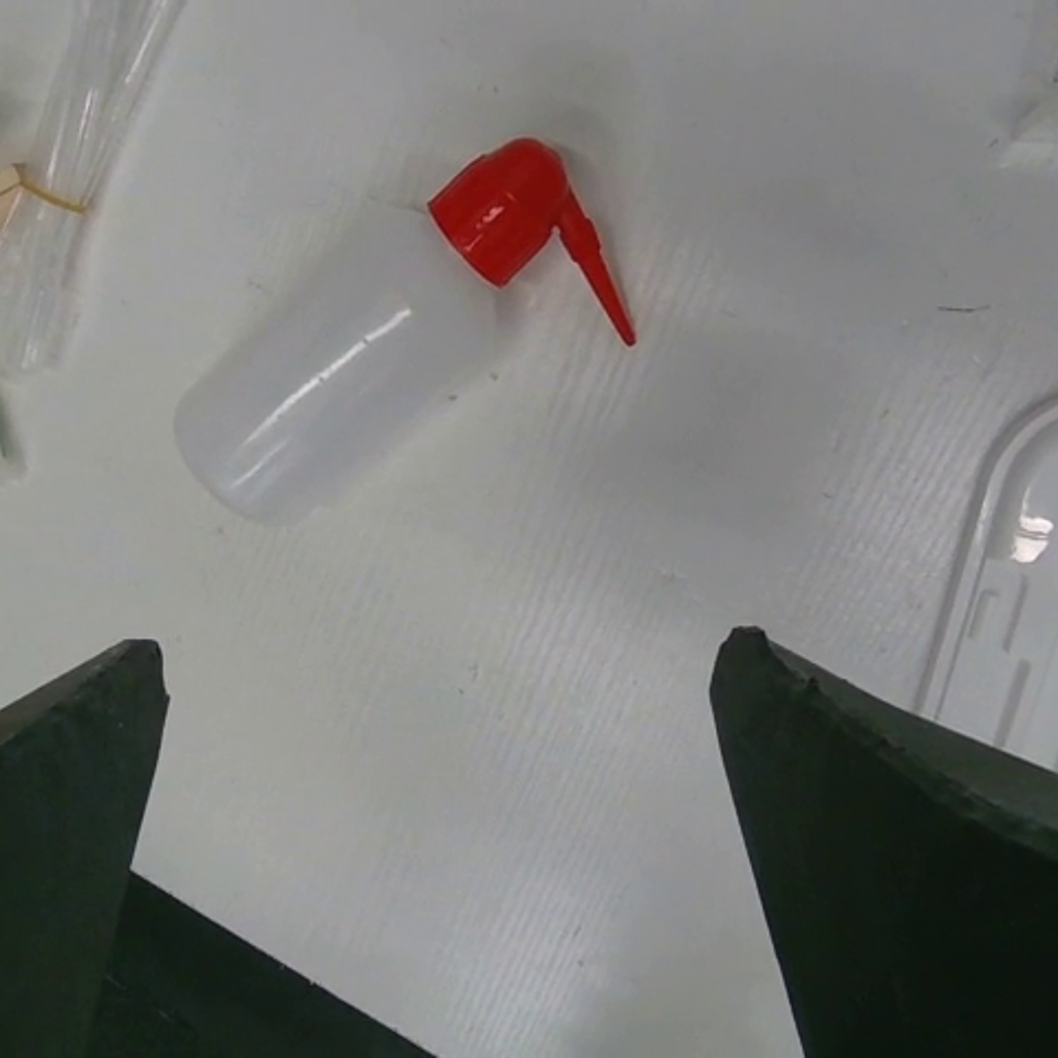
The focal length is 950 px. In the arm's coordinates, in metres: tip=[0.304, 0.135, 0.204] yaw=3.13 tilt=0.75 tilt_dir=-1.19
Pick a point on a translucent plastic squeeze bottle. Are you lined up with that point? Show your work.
Translucent plastic squeeze bottle: pixel (358, 358)
Spot straight below the gripper: (630, 486)
Error right in the picture ~ -0.076 m
Error up in the picture ~ 0.043 m
Picture right, in the arm's axes = (cos(yaw), sin(yaw)) = (cos(3.13), sin(3.13)) = (-1.000, 0.012)
Picture up, in the arm's axes = (-sin(yaw), cos(yaw)) = (-0.012, -1.000)
Move = error right * picture right + error up * picture up = -0.076 * (-1.000, 0.012) + 0.043 * (-0.012, -1.000) = (0.075, -0.044) m
Target = tip + move = (0.304, 0.135) + (0.075, -0.044) = (0.379, 0.091) m
Length of the move = sqrt(0.075**2 + (-0.044)**2) = 0.087 m
Lined up (within 0.02 m)? 0.087 >= 0.02, so no
